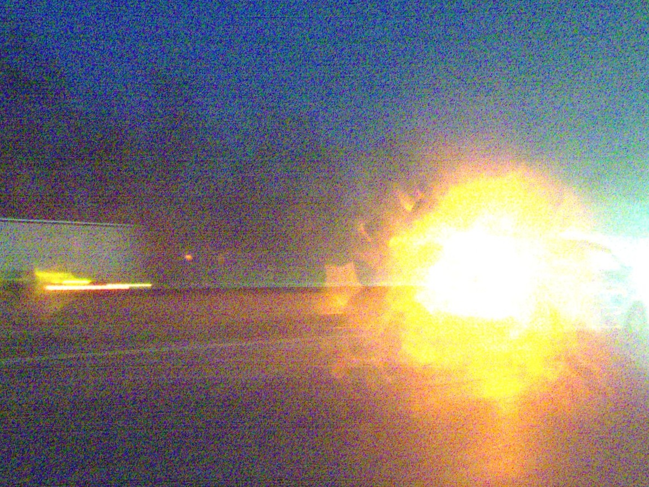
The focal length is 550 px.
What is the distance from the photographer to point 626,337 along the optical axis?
36.1 ft

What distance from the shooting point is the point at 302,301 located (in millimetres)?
11279

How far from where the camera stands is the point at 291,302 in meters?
11.1

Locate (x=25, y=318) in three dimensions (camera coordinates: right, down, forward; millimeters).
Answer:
(-4722, 1132, 8387)

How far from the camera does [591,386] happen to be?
6.68 metres

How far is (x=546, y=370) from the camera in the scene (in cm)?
759

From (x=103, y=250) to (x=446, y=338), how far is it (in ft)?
78.4

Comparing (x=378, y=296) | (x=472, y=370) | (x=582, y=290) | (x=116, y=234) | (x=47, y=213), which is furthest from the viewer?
(x=116, y=234)

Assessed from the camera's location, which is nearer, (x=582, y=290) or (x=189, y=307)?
(x=189, y=307)

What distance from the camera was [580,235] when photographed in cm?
3860

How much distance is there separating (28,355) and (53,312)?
43.6 inches

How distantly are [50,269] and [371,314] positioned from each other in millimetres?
22553

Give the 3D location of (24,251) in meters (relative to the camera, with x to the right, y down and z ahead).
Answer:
(-14.74, 0.37, 26.15)

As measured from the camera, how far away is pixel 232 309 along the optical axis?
10346 millimetres

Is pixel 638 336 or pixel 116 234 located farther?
pixel 116 234

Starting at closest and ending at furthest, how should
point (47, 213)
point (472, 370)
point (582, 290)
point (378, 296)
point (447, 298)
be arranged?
point (472, 370) < point (447, 298) < point (378, 296) < point (582, 290) < point (47, 213)

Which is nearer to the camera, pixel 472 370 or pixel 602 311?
pixel 472 370

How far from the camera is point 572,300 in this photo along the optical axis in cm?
1050

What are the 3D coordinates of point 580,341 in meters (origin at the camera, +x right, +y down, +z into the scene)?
(4.79, 1.77, 10.41)

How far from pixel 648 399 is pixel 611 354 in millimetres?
2920

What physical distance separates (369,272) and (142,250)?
22.5 m

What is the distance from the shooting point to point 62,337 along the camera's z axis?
8463 mm

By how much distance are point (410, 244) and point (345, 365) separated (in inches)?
98.0
